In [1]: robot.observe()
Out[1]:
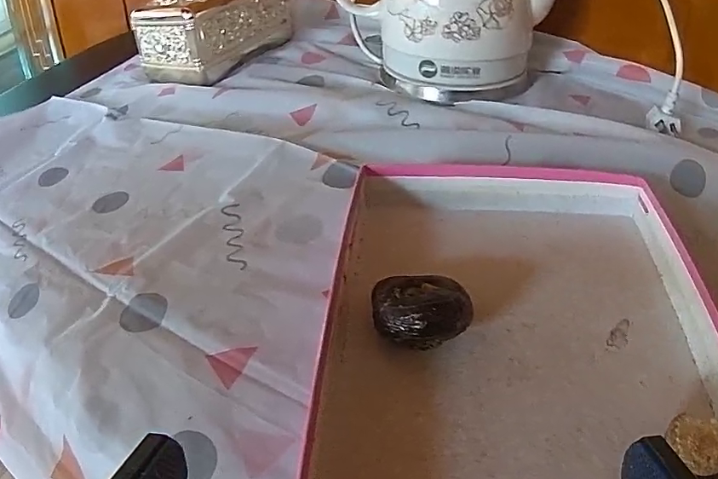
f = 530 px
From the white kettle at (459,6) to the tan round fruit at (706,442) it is 38.4 cm.
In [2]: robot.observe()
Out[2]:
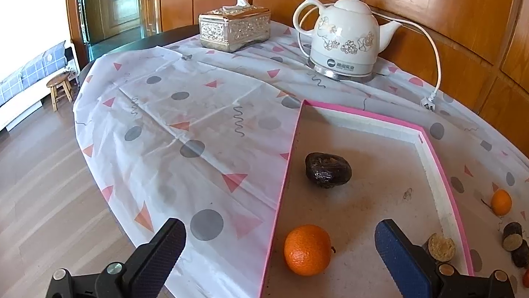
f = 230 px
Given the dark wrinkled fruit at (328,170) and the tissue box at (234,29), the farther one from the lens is the tissue box.
